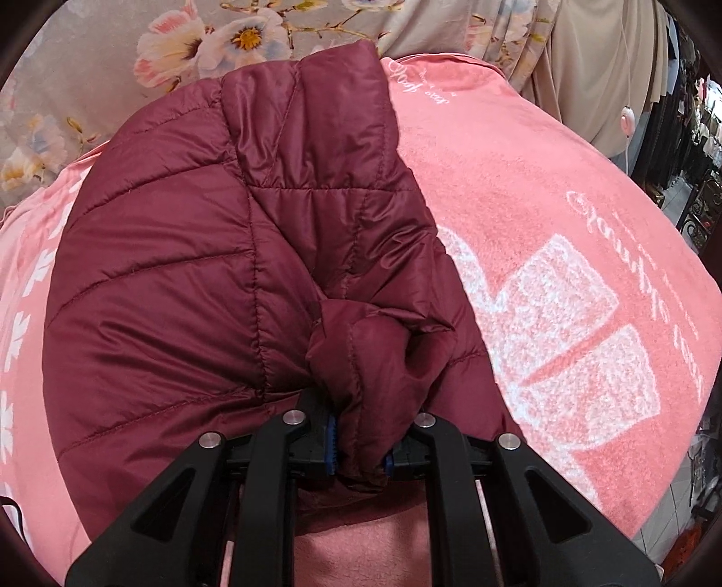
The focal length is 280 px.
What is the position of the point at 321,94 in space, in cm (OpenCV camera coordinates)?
(-1.9, -9.5, 10.8)

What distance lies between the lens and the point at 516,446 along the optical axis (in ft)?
0.199

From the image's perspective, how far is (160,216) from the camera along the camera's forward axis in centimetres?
10.9

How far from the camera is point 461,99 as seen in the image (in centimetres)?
45.0

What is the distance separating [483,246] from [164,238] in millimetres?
216

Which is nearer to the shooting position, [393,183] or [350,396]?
[350,396]

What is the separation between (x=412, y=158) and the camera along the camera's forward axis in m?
0.288

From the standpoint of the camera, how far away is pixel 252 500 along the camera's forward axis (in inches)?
1.77

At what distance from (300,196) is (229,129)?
0.220 feet

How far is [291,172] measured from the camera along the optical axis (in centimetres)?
11.3

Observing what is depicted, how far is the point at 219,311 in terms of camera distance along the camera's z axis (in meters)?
0.109

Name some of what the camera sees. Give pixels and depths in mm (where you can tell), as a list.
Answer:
- floral curtain [217, 41]
- pink blanket [565, 253]: 202 mm
- maroon puffer jacket [190, 290]: 107 mm

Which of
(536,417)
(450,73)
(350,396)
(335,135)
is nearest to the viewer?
(350,396)

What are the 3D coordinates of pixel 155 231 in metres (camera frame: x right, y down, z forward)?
(-0.101, -0.030, 0.107)

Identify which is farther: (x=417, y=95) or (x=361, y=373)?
(x=417, y=95)

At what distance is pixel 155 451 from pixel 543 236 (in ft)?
1.042

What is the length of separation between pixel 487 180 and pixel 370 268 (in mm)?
231

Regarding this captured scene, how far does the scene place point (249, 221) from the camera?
11.6cm
